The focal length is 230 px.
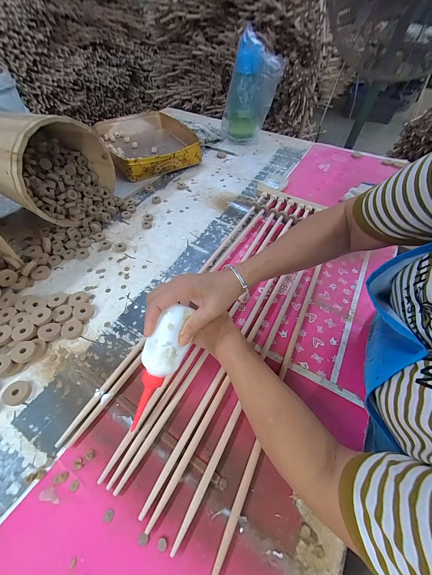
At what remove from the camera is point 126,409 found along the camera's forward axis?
35.0cm

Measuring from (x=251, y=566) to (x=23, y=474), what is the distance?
298 millimetres

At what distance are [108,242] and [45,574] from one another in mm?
528

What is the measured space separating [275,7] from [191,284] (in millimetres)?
1465

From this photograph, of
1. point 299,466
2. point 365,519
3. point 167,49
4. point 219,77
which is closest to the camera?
point 365,519

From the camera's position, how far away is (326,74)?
5.383 feet

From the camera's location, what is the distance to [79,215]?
59.5 centimetres

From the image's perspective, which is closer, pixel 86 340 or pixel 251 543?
pixel 251 543

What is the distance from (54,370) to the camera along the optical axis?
38.4 centimetres

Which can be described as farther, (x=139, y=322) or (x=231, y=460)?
(x=139, y=322)

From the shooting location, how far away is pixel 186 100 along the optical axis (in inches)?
54.60

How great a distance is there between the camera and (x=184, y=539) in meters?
0.267

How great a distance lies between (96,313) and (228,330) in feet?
0.872

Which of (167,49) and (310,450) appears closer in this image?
(310,450)

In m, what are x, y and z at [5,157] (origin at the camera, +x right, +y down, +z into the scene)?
(-0.414, -0.257, 0.459)

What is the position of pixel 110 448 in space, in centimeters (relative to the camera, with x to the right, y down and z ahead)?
(-14.4, 22.0, 31.7)

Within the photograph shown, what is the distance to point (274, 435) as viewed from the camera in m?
0.273

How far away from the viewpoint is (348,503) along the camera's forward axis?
218 millimetres

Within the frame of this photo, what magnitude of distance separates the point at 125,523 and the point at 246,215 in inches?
24.27

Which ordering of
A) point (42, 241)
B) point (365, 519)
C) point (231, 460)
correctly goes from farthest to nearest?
point (42, 241) → point (231, 460) → point (365, 519)

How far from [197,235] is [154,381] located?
37.9cm

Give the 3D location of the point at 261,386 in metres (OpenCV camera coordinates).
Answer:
(0.061, 0.132, 0.311)

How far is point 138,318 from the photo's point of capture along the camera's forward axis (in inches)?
17.58
